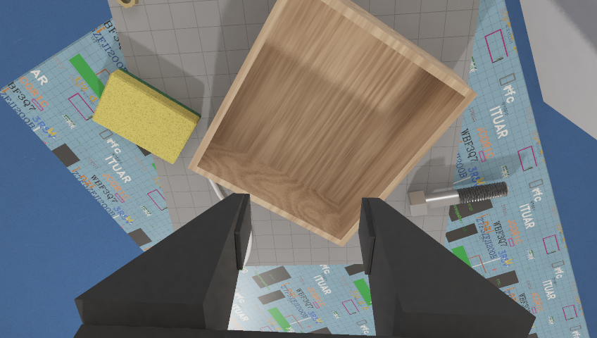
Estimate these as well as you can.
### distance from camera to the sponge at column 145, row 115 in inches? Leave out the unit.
18.2

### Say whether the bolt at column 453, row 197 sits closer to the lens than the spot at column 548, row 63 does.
Yes.

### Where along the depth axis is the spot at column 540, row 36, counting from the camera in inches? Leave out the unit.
43.1

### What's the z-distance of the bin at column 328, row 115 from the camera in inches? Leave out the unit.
18.7

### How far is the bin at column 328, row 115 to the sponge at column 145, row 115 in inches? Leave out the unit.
8.5

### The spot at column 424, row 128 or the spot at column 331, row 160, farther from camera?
spot at column 331, row 160

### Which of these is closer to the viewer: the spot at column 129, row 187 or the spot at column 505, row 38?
spot at column 505, row 38

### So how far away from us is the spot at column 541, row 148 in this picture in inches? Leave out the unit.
19.2

